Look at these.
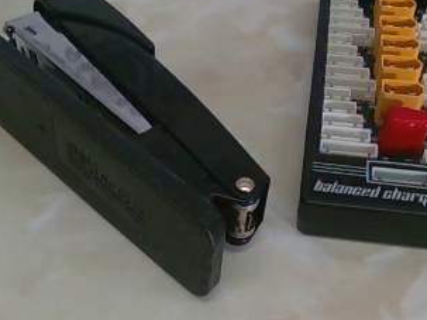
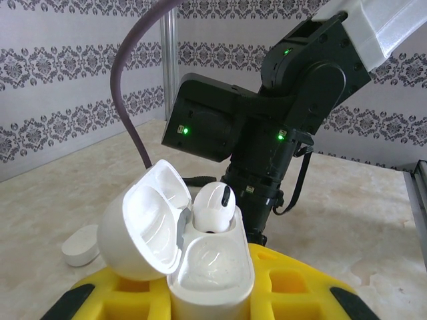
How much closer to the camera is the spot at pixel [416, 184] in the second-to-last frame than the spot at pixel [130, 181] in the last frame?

34.4 centimeters.

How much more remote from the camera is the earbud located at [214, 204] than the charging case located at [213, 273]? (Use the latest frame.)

2.5 centimeters.

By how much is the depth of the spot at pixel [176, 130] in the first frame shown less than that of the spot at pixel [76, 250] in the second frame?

13.9 centimeters.

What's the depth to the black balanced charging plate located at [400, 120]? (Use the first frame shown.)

18.9 centimeters.

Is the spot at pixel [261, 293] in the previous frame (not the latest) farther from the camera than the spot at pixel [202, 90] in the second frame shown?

No.

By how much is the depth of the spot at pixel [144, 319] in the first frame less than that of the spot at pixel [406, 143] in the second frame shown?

45.5 centimeters.

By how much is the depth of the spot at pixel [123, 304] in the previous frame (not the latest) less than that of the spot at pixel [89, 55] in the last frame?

44.2 centimeters.

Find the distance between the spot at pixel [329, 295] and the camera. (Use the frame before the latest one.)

17.6 centimeters.

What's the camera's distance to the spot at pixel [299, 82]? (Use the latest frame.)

20.0 centimeters.

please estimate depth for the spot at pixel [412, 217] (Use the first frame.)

17.5 centimeters.

